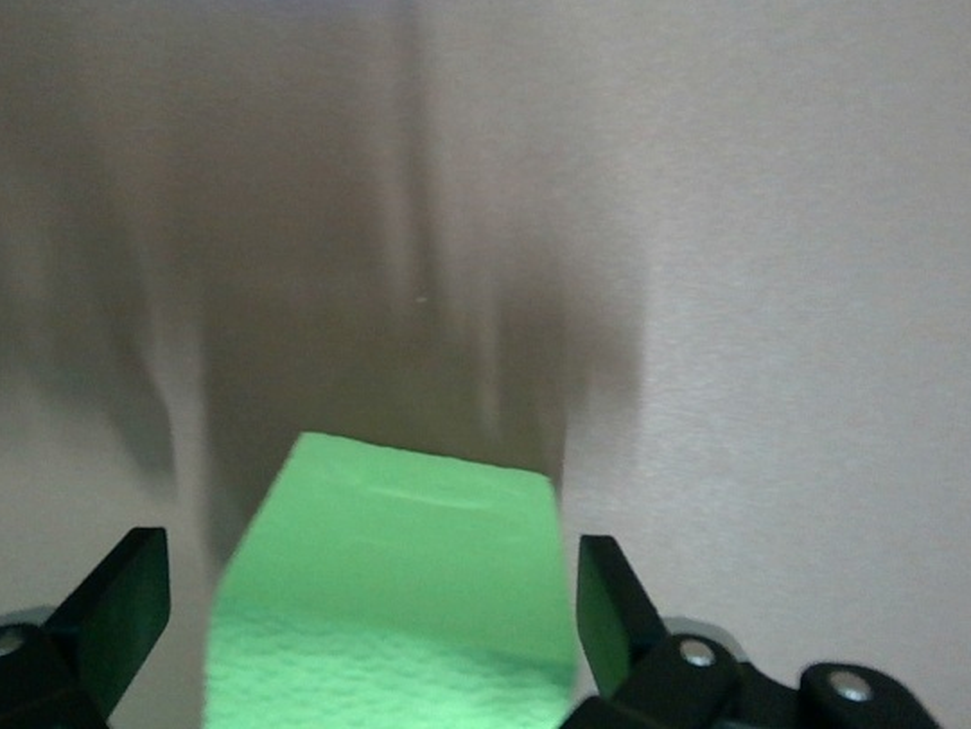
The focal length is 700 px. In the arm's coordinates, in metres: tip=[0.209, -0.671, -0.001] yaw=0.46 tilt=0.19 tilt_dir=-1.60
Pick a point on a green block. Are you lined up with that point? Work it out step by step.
Green block: pixel (395, 589)
Going straight down, the gripper lands at: (378, 552)
Offset right in the image ≈ 0.011 m
Offset up in the image ≈ 0.025 m, after correcting for the viewing angle (in raw pixels, the point is below the landing spot)
Image right, in the arm's axes = (cos(yaw), sin(yaw)) = (cos(0.46), sin(0.46)) = (0.896, 0.444)
Image up, in the arm's axes = (-sin(yaw), cos(yaw)) = (-0.444, 0.896)
Move = offset right · image right + offset up · image up = 0.011 · (0.896, 0.444) + 0.025 · (-0.444, 0.896) = (-0.001, 0.027) m
Target = tip + move = (0.209, -0.671) + (-0.001, 0.027) = (0.208, -0.644) m
Length of the move = √((-0.001)² + 0.027²) = 0.027 m
Lined up (within 0.02 m)? 0.027 ≥ 0.02, so no
